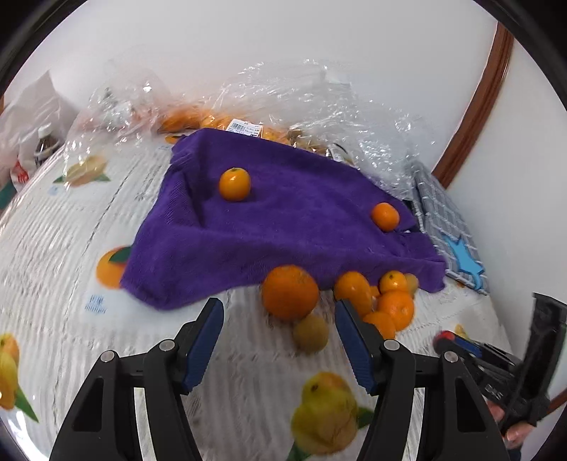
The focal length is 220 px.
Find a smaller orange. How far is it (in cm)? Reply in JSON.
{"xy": [235, 183], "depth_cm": 20.2}
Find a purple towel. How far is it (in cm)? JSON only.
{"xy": [199, 245], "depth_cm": 13.3}
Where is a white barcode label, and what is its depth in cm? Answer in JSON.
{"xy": [241, 127], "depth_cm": 33.2}
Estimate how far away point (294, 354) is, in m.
0.138
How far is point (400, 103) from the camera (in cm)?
42.4
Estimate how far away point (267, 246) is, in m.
0.151
